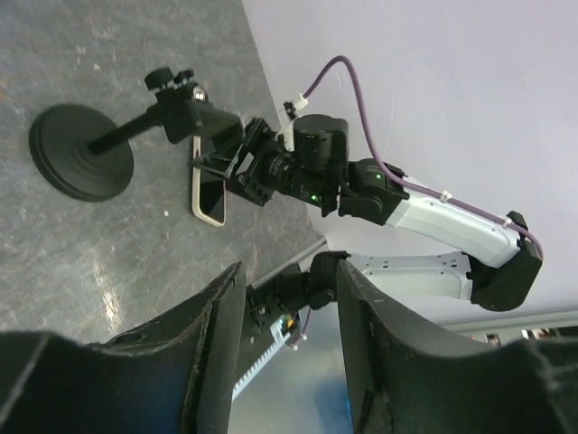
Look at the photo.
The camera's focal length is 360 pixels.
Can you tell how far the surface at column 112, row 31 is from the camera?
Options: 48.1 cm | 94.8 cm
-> 48.1 cm
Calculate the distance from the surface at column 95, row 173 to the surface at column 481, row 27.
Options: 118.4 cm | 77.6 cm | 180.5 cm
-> 77.6 cm
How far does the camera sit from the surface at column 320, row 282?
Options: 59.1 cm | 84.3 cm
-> 59.1 cm
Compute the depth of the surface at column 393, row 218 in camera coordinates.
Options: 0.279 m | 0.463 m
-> 0.463 m
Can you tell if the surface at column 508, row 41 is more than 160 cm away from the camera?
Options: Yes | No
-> No
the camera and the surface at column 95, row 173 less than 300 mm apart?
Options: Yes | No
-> No
